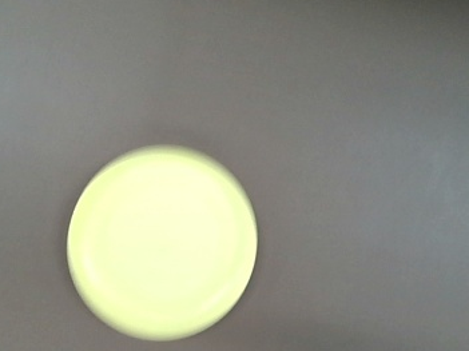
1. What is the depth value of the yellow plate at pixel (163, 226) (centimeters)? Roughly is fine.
52cm
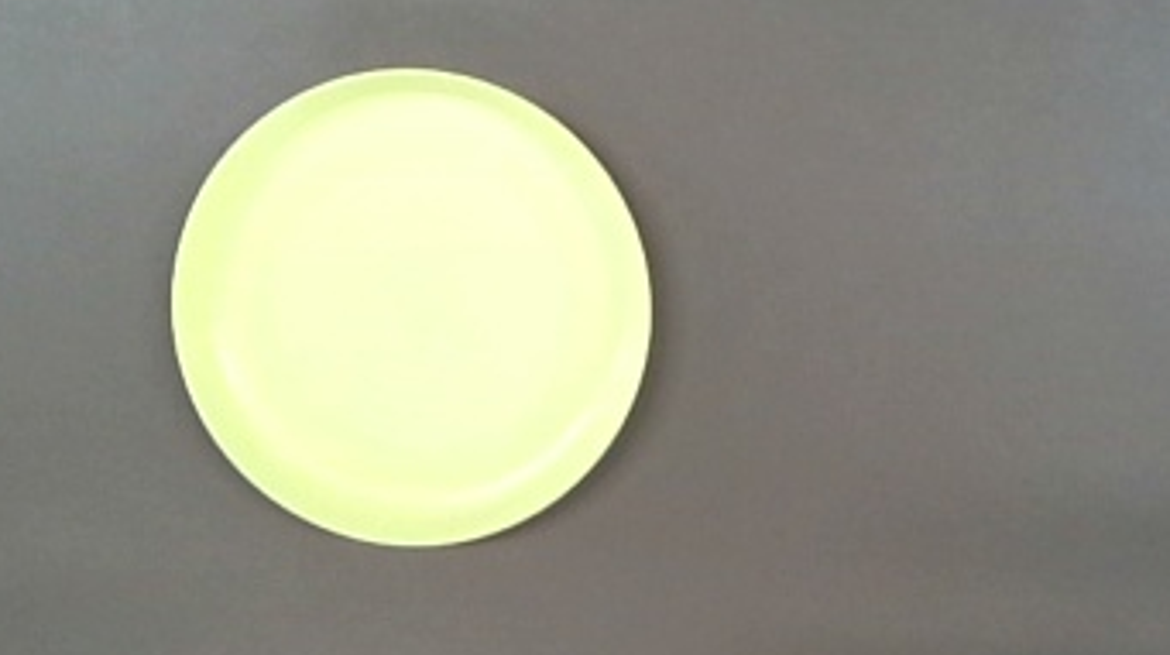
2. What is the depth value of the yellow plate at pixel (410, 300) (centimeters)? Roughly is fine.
53cm
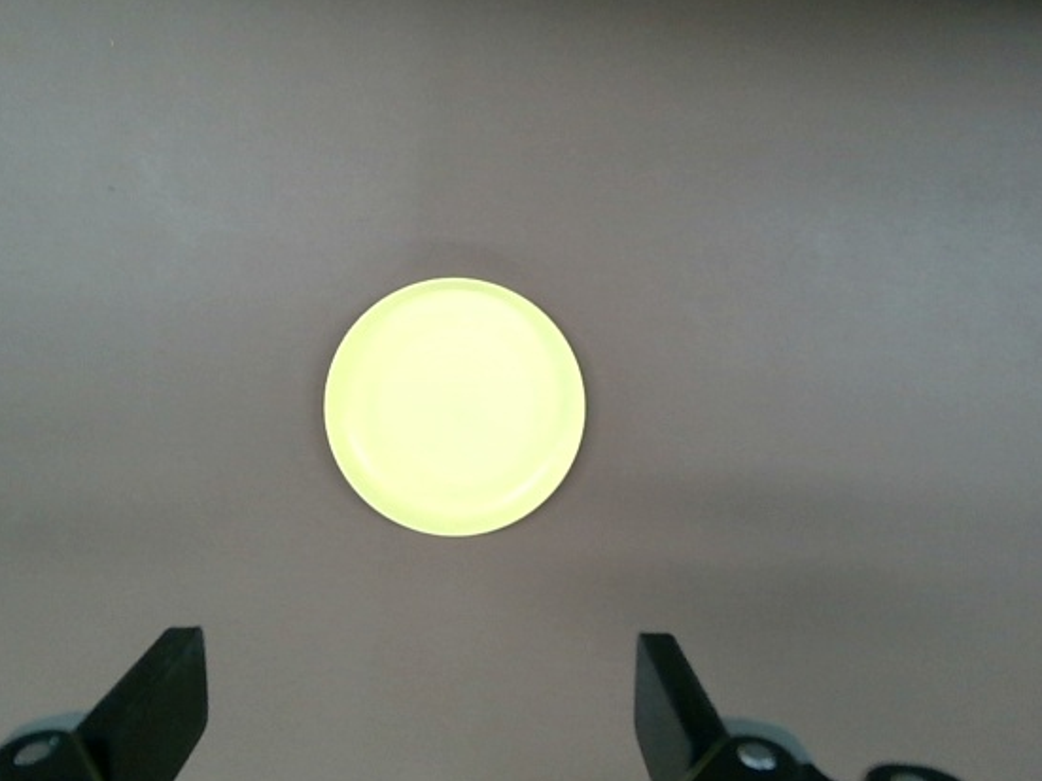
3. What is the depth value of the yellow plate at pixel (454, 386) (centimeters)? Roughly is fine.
53cm
